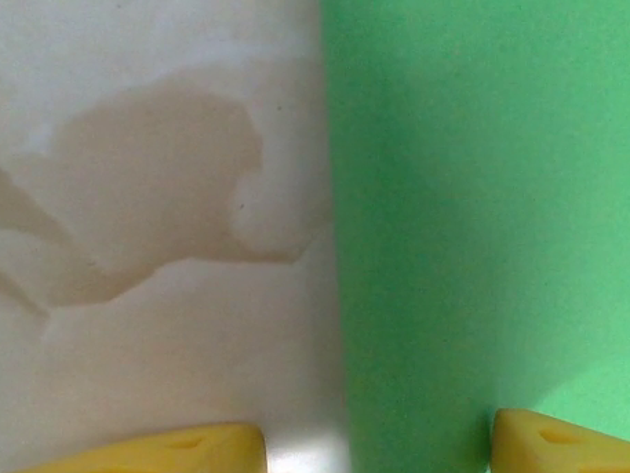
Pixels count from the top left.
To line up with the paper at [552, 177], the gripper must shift right.
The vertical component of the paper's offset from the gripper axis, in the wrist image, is 42 millimeters up.
